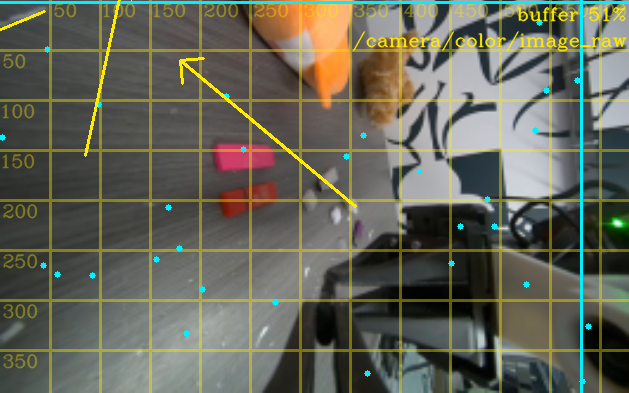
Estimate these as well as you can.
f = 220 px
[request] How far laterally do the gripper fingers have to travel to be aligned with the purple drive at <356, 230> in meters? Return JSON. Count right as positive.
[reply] {"right_m": 0.064}
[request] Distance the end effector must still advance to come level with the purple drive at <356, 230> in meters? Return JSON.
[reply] {"answer_m": 0.247}
